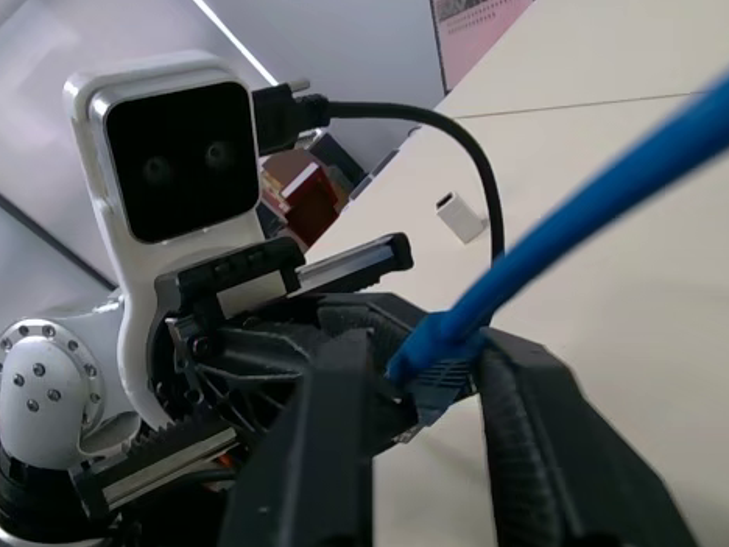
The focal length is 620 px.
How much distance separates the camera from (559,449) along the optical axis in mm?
65

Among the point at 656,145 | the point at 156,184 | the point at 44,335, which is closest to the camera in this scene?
the point at 656,145

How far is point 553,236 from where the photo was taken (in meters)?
0.069

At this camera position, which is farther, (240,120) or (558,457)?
(240,120)

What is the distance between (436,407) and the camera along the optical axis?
100 millimetres

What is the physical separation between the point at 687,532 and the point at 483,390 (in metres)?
0.031

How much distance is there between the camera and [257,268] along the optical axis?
17.2 centimetres

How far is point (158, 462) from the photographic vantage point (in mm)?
164

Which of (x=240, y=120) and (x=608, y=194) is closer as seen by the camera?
(x=608, y=194)

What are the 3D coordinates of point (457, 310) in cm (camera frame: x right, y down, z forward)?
(1.2, 0.5, 8.2)

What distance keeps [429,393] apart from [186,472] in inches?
4.23

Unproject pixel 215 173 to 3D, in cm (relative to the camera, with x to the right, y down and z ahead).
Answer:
(-4.1, -2.8, 17.2)

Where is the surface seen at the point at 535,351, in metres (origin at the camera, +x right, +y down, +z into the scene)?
(0.023, 0.011, 0.083)

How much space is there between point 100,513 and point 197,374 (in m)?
0.045

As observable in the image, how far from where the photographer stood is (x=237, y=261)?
0.560ft

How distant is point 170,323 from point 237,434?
36 millimetres

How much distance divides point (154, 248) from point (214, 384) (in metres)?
0.043

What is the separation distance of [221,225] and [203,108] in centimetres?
3.4

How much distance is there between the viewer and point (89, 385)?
258mm

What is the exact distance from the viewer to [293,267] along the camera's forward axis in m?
0.177

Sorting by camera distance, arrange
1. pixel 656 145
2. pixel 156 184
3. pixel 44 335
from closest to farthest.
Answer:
1. pixel 656 145
2. pixel 156 184
3. pixel 44 335

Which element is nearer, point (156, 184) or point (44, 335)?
point (156, 184)

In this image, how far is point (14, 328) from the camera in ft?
0.874
